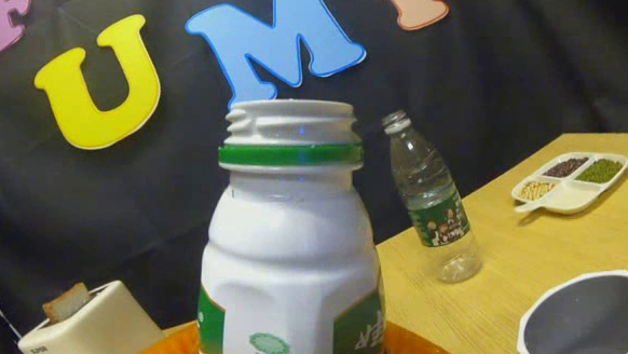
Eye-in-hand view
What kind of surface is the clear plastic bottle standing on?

It is standing on a light, yellowish wooden tabletop.

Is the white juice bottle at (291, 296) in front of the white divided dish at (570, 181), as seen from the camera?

yes

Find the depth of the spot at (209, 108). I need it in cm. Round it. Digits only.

72

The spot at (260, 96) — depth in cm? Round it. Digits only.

74

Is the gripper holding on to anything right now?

A white bottle with a green ring sits right in front of the camera between bits of orange at the bottom edge, but whether it is actually gripped isn't clear.

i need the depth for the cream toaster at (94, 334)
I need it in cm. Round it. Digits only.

31

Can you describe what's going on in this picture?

A white, open-topped bottle with a green ring around its neck fills the middle of the view. Behind it are a clear bottle with a green label, a divided dish of beans or grains, a dark-centered item with a white rim, and a cream toaster with bread in it. Colorful letters decorate the dark backdrop.

